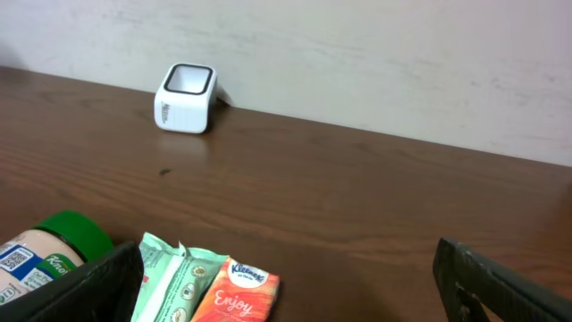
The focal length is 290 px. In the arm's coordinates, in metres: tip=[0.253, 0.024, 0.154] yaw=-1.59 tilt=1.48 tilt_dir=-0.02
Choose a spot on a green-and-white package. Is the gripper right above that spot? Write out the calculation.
Green-and-white package: pixel (181, 268)
Spot straight below the gripper: below the image
Error right in the image ≈ -0.071 m
Error up in the image ≈ 0.094 m
Image right, in the arm's axes = (cos(yaw), sin(yaw)) = (cos(-1.59), sin(-1.59)) = (-0.019, -1.000)
Image up, in the arm's axes = (-sin(yaw), cos(yaw)) = (1.000, -0.019)
Move = error right * image right + error up * image up = -0.071 * (-0.019, -1.000) + 0.094 * (1.000, -0.019) = (0.095, 0.069) m
New position = tip + move = (0.253, 0.024) + (0.095, 0.069) = (0.348, 0.093) m
Length of the move = sqrt(0.095^2 + 0.069^2) = 0.117 m
Lined up (within 0.02 m)? 0.117 >= 0.02, so no
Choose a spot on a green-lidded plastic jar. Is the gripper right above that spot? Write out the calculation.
Green-lidded plastic jar: pixel (66, 241)
Spot straight below the gripper: below the image
Error right in the image ≈ -0.152 m
Error up in the image ≈ 0.087 m
Image right, in the arm's axes = (cos(yaw), sin(yaw)) = (cos(-1.59), sin(-1.59)) = (-0.019, -1.000)
Image up, in the arm's axes = (-sin(yaw), cos(yaw)) = (1.000, -0.019)
Move = error right * image right + error up * image up = -0.152 * (-0.019, -1.000) + 0.087 * (1.000, -0.019) = (0.090, 0.150) m
New position = tip + move = (0.253, 0.024) + (0.090, 0.150) = (0.343, 0.174) m
Length of the move = sqrt(0.090^2 + 0.150^2) = 0.175 m
Lined up (within 0.02 m)? 0.175 >= 0.02, so no
